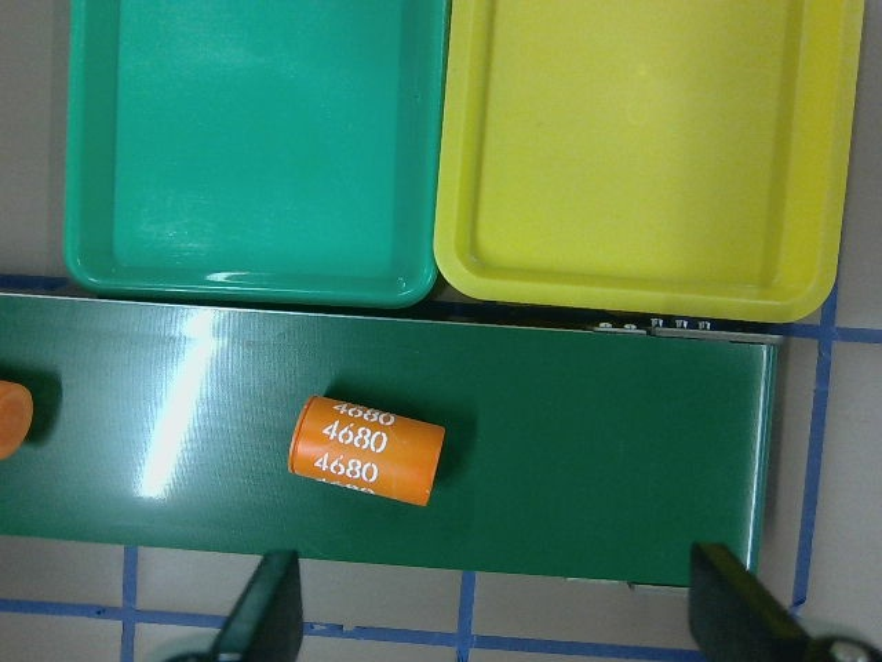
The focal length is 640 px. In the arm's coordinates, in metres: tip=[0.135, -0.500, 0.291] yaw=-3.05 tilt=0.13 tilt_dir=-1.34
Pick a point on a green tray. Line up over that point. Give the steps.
Green tray: pixel (252, 141)
Spot straight below the gripper: (472, 432)
Offset right in the image ≈ -0.147 m
Offset up in the image ≈ 0.199 m
Image right, in the arm's axes = (cos(yaw), sin(yaw)) = (cos(-3.05), sin(-3.05)) = (-0.996, -0.091)
Image up, in the arm's axes = (-sin(yaw), cos(yaw)) = (0.091, -0.996)
Move = offset right × image right + offset up × image up = -0.147 × (-0.996, -0.091) + 0.199 × (0.091, -0.996) = (0.165, -0.185) m
Target = tip + move = (0.135, -0.500) + (0.165, -0.185) = (0.300, -0.685) m
Length of the move = √(0.165² + (-0.185)²) = 0.248 m
Lined up to begin with (within 0.02 m)? 0.248 ≥ 0.02, so no
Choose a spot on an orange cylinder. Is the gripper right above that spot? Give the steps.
Orange cylinder: pixel (347, 444)
Spot straight below the gripper: (472, 432)
Offset right in the image ≈ -0.071 m
Offset up in the image ≈ -0.001 m
Image right, in the arm's axes = (cos(yaw), sin(yaw)) = (cos(-3.05), sin(-3.05)) = (-0.996, -0.091)
Image up, in the arm's axes = (-sin(yaw), cos(yaw)) = (0.091, -0.996)
Move = offset right × image right + offset up × image up = -0.071 × (-0.996, -0.091) + (-0.001) × (0.091, -0.996) = (0.071, 0.007) m
Target = tip + move = (0.135, -0.500) + (0.071, 0.007) = (0.206, -0.493) m
Length of the move = √(0.071² + 0.007²) = 0.071 m
Lined up (within 0.02 m)? 0.071 ≥ 0.02, so no
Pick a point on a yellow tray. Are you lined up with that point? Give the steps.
Yellow tray: pixel (644, 152)
Spot straight below the gripper: (472, 432)
Offset right in the image ≈ 0.124 m
Offset up in the image ≈ 0.183 m
Image right, in the arm's axes = (cos(yaw), sin(yaw)) = (cos(-3.05), sin(-3.05)) = (-0.996, -0.091)
Image up, in the arm's axes = (-sin(yaw), cos(yaw)) = (0.091, -0.996)
Move = offset right × image right + offset up × image up = 0.124 × (-0.996, -0.091) + 0.183 × (0.091, -0.996) = (-0.107, -0.194) m
Target = tip + move = (0.135, -0.500) + (-0.107, -0.194) = (0.028, -0.694) m
Length of the move = √((-0.107)² + (-0.194)²) = 0.222 m
Lined up (within 0.02 m)? 0.222 ≥ 0.02, so no
